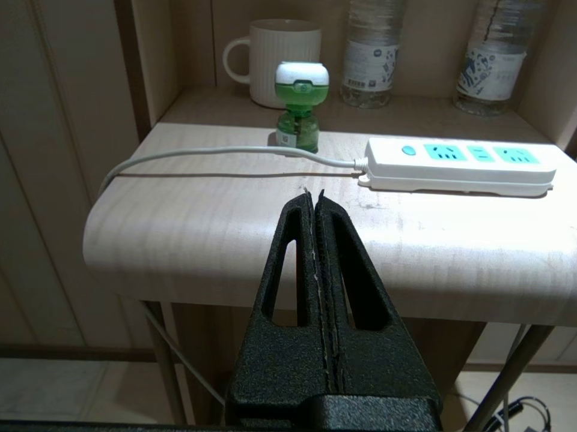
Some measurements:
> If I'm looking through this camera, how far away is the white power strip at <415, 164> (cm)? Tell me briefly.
The depth of the white power strip at <415, 164> is 31.1 centimeters.
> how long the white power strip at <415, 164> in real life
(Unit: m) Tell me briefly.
The real-world length of the white power strip at <415, 164> comes to approximately 0.151 meters.
